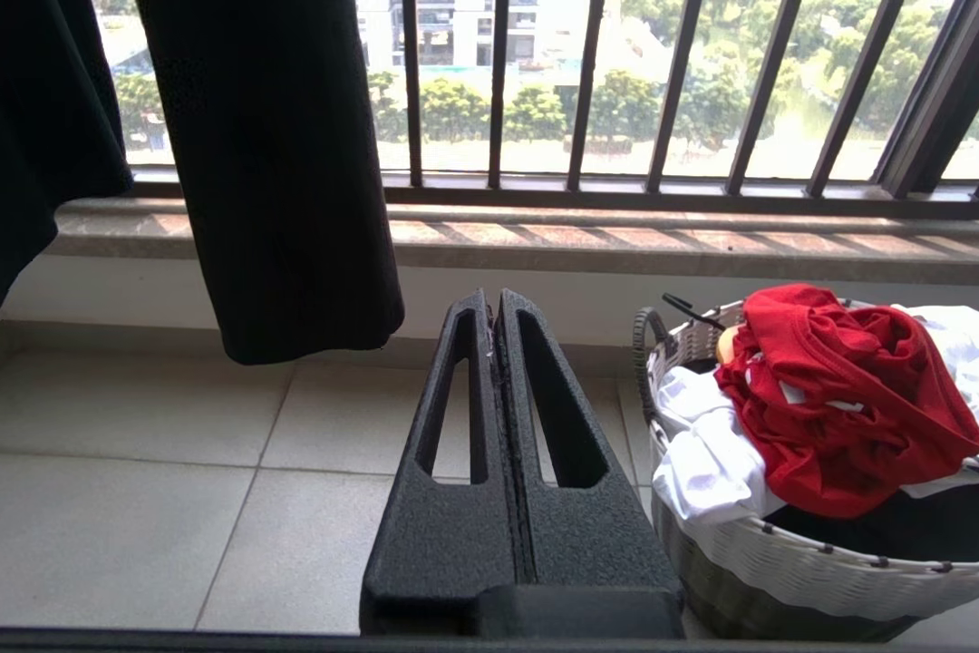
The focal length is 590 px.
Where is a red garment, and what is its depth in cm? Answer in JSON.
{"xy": [843, 450], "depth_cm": 49.6}
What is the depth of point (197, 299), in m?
1.05
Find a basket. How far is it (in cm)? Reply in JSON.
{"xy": [779, 586], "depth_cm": 53.9}
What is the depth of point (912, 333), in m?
0.49
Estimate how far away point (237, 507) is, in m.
0.88
